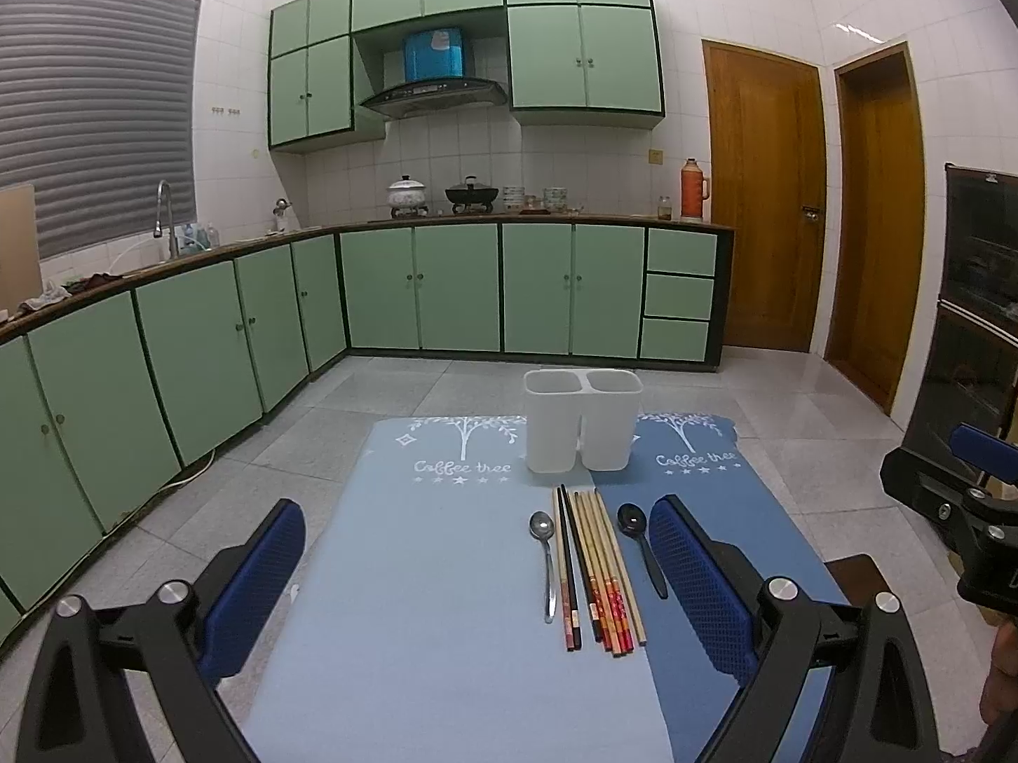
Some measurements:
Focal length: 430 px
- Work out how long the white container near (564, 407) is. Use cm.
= 14.0
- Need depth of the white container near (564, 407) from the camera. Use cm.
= 52.1
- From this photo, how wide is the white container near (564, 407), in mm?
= 67
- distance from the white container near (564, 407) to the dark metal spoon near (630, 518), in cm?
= 15.7
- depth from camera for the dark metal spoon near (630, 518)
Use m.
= 0.453
